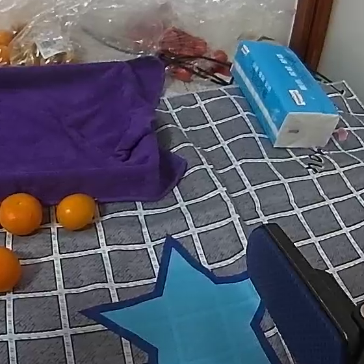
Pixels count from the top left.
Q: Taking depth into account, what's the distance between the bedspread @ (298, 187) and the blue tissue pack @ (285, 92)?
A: Best guess: 4.4 inches.
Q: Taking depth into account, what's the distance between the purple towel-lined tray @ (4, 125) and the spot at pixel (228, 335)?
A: Best guess: 13.5 inches.
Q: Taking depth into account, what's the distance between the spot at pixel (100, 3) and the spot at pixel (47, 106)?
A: Best guess: 6.5 inches.
